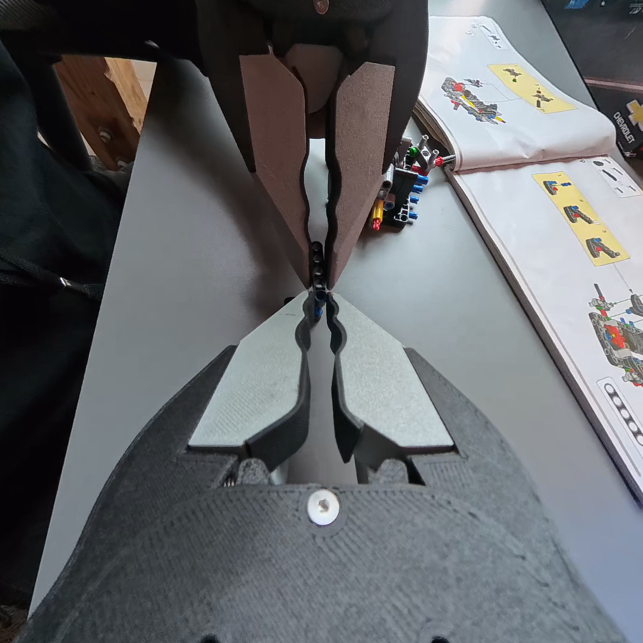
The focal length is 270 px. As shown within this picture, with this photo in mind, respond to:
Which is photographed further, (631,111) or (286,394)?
(631,111)

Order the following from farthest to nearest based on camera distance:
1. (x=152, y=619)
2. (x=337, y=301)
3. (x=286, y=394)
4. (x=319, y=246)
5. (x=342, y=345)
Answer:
(x=319, y=246) → (x=337, y=301) → (x=342, y=345) → (x=286, y=394) → (x=152, y=619)

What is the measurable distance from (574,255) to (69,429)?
0.410 m

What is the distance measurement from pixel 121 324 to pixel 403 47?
19.6cm

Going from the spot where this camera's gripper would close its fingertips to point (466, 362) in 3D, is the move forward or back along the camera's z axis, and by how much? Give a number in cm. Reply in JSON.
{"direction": "forward", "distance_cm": 2.6}

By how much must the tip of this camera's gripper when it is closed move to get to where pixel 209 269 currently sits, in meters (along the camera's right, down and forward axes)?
(-0.074, -0.021, 0.026)

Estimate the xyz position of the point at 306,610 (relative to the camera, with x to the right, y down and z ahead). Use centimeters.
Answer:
(-0.2, 4.1, 3.9)

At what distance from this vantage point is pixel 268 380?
0.268 ft

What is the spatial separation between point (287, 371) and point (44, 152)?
0.864ft

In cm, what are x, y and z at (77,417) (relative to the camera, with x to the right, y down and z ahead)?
(-12.5, 4.9, 13.9)

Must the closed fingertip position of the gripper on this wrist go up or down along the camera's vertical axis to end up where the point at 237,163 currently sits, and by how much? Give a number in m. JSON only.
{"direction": "up", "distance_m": 0.112}

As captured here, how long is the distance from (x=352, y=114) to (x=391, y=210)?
0.097 meters

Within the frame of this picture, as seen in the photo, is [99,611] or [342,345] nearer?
[99,611]

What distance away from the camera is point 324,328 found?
0.571 feet

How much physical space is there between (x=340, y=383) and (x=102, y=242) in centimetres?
24.0

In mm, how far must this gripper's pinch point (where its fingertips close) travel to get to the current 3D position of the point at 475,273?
132

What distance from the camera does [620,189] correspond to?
257 millimetres

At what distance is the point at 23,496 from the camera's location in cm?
19.3

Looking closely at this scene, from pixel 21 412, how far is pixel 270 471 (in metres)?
0.190

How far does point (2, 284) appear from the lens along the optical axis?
149mm

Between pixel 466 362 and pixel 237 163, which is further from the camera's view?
pixel 237 163

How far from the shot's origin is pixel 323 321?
17.6cm

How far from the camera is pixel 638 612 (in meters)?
0.139

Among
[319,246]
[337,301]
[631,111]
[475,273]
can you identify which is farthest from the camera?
[631,111]

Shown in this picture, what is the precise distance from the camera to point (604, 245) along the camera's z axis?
0.749ft

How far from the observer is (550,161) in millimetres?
261

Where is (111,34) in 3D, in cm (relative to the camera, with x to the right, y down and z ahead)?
(-18.7, -25.5, 24.0)
